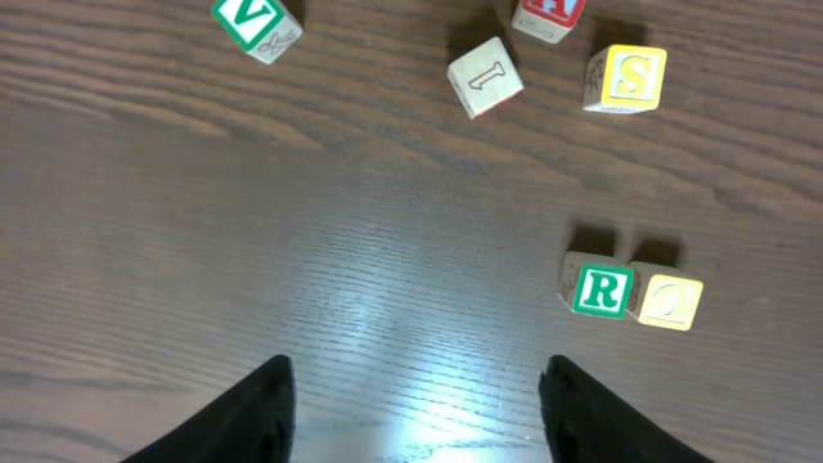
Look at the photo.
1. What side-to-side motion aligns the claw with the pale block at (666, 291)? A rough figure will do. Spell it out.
Right by six inches
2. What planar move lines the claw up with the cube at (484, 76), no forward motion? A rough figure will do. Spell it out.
Right by one inch, up by two inches
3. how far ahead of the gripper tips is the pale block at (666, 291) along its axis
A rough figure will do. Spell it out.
Five inches
